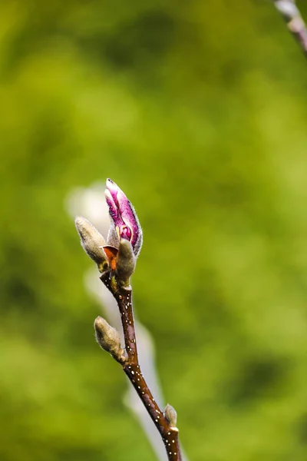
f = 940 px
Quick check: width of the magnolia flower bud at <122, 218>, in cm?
I'd put it at 0.8 cm.
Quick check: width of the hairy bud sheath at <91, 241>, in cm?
I'd put it at 0.7 cm.
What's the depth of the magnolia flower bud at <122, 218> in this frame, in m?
That's 0.301 m.
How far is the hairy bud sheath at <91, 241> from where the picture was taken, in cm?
About 29.5 cm.
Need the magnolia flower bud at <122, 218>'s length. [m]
Maybe 0.026 m.
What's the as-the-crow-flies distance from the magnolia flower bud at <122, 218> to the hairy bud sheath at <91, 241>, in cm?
The distance is about 1.3 cm.
